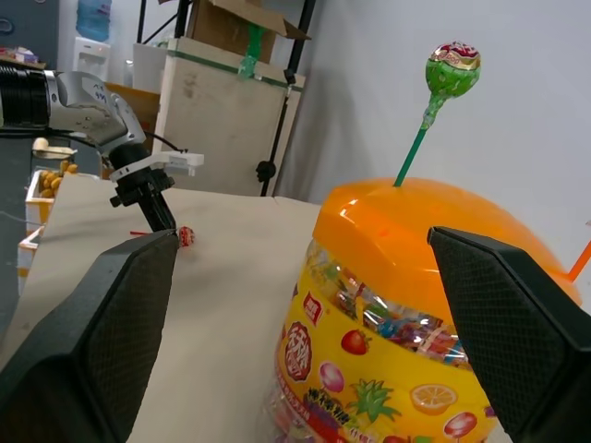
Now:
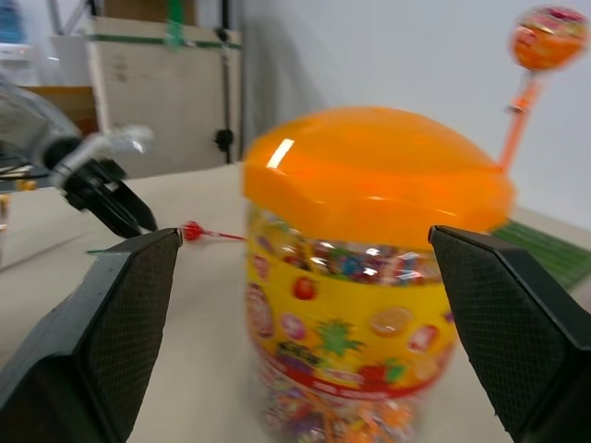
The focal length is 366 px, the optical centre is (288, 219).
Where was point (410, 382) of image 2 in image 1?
out of view
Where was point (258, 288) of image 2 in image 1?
[302, 328]
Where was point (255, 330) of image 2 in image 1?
[286, 369]
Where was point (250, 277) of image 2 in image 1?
[297, 316]
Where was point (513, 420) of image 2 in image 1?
on the gripper
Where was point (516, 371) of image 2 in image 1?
on the gripper
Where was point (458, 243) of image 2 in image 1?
on the gripper
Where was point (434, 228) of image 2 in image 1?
on the gripper
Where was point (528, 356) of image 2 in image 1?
on the gripper
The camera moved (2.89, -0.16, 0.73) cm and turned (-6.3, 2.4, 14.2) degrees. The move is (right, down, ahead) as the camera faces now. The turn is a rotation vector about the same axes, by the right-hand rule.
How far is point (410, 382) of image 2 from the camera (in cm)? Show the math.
Same point in image 1: out of view, so can't triangulate
Depth by eye ≈ 20.2 cm
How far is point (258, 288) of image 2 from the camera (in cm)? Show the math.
Same point in image 1: (302, 328)
Lens distortion: small
With the camera's turn undone = (302, 328) rotated by (6.3, -2.4, -14.2) degrees = (307, 281)
Disparity in x = 307 - 258 = 49 px
Pixels from centre = 307 - 288 = 19 px
Depth = (focal length × move right - pixels from centre × move ahead) / disparity = (366 × 2.89 - 19 × 0.73) / 49 = (1057.74 - 13.87) / 49 = 1043.87 / 49 = 21.3 cm
